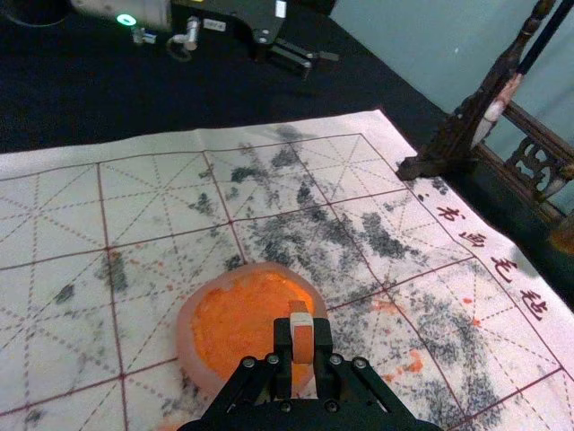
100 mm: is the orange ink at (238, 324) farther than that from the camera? yes
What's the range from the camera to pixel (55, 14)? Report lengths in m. 0.278 m
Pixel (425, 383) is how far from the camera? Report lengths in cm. 23.5 cm
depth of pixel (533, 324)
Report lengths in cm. 27.9 cm
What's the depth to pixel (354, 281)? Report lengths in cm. 28.7 cm
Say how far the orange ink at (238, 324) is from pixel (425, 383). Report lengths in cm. 13.2 cm
